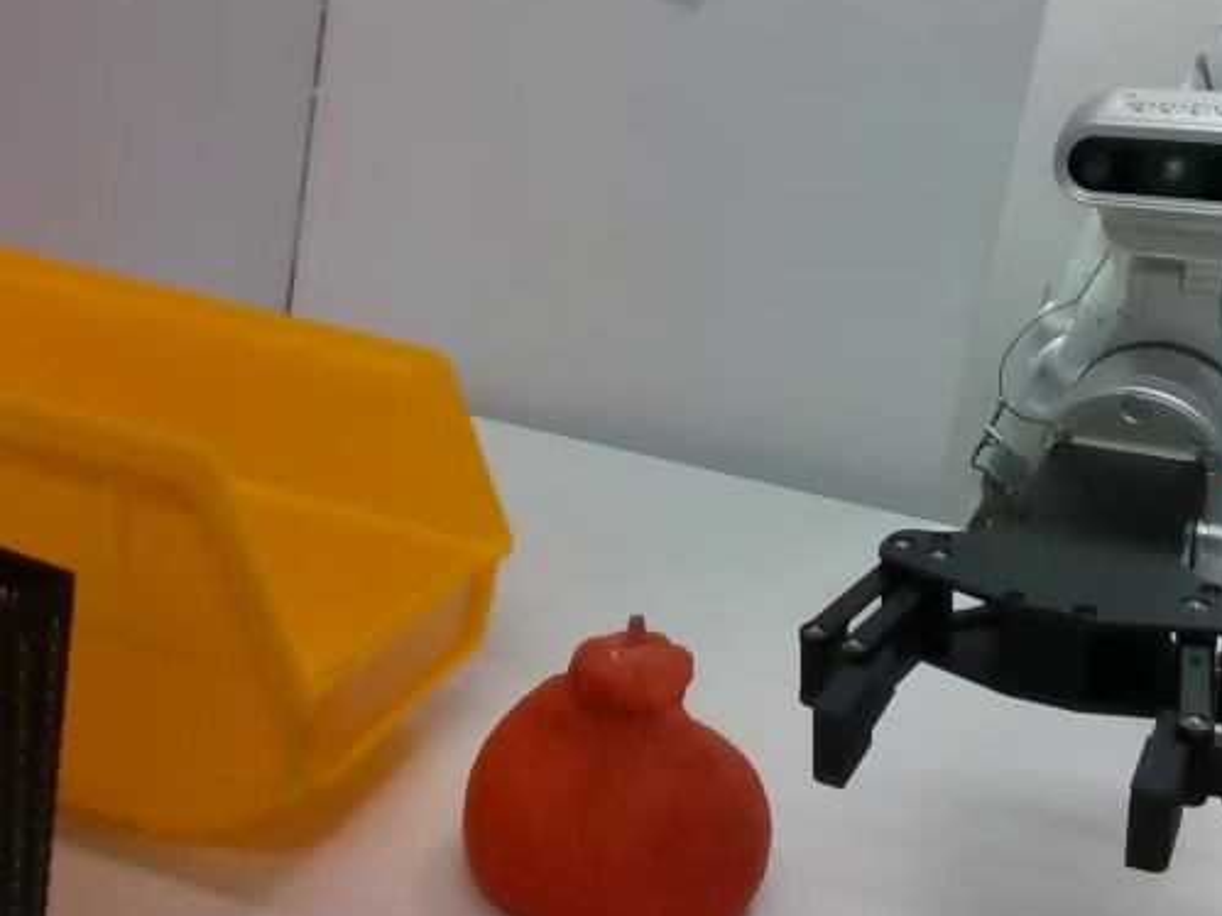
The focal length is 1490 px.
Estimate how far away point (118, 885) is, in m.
0.400
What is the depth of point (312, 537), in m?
0.523
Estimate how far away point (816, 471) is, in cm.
89.7
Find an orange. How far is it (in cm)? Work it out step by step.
Pixel: (618, 811)
Edge pixels: (471, 770), (755, 770)
Apparent span = 755 − 471 = 284 px
Physical span ≈ 7.9 cm
Depth = focal length × physical span ÷ apparent span = 1490 × 7.9 ÷ 284 = 41.4 cm
